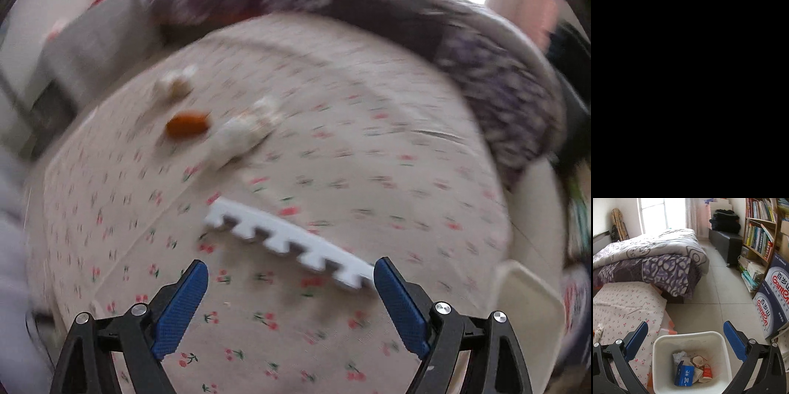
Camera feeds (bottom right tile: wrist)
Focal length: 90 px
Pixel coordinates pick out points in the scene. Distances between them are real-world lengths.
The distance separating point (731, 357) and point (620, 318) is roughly 60.8 cm.
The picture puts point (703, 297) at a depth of 74.0 cm.
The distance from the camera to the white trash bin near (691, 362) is 34.5 cm.
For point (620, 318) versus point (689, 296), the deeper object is point (689, 296).
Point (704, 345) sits 35.0 cm from the camera.
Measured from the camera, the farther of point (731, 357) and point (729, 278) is point (729, 278).
